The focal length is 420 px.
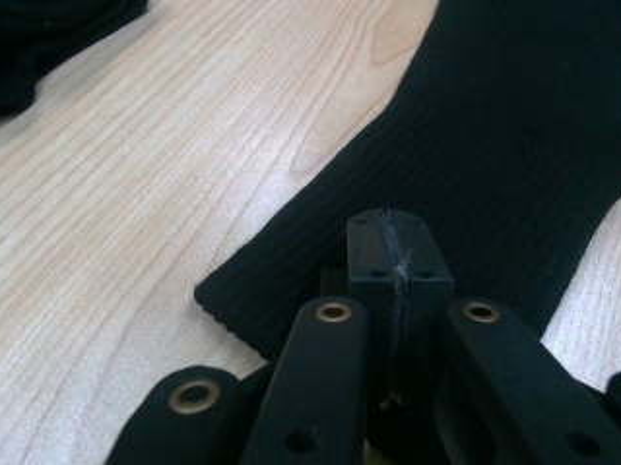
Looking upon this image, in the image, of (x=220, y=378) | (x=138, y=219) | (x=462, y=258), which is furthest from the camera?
(x=138, y=219)

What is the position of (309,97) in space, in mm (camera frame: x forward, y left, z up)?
(147, 0, 47)

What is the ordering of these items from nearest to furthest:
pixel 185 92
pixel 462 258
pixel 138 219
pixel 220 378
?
pixel 220 378 → pixel 462 258 → pixel 138 219 → pixel 185 92

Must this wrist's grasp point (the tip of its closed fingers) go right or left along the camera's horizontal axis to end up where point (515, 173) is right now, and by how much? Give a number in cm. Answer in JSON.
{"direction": "right", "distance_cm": 4.5}

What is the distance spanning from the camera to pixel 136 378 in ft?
0.33

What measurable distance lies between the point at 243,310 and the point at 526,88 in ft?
0.40

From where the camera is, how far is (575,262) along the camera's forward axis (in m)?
0.11

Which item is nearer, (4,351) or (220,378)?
(220,378)

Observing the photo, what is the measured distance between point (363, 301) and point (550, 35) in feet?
0.48

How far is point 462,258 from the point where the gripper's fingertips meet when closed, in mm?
25

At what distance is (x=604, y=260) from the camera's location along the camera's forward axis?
4.50 inches

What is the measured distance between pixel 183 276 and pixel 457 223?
7.2 cm

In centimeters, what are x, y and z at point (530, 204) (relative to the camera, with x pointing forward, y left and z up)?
(10.3, -5.6, 0.7)

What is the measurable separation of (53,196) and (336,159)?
8.3 cm

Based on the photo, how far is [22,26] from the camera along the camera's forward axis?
0.14m

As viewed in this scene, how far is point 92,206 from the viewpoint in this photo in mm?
126

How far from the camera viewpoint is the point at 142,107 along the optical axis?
145 mm

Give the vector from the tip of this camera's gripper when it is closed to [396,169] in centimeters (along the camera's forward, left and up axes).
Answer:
(0.2, -0.5, 2.5)

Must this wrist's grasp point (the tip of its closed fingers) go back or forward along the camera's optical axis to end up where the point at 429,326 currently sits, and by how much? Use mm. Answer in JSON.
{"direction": "back", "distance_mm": 36}

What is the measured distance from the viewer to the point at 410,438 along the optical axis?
0.08 m

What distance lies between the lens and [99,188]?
12.9 centimetres

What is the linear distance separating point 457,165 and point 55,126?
12.7cm

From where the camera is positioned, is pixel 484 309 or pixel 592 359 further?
pixel 592 359

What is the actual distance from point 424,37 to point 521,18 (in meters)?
0.04

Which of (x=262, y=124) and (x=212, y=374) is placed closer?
(x=212, y=374)

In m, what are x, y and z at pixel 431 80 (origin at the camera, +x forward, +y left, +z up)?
(0.146, -0.043, 0.054)

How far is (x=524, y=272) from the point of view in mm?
92
